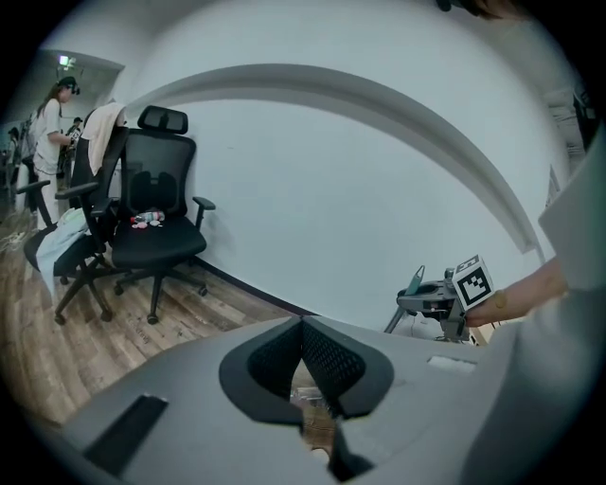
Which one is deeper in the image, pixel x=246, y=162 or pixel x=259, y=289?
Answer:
Pixel x=259, y=289
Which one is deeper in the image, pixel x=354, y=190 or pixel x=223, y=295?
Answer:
Pixel x=223, y=295
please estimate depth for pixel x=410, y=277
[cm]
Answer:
About 78.9cm
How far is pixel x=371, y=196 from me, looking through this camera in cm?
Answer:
About 70.1cm
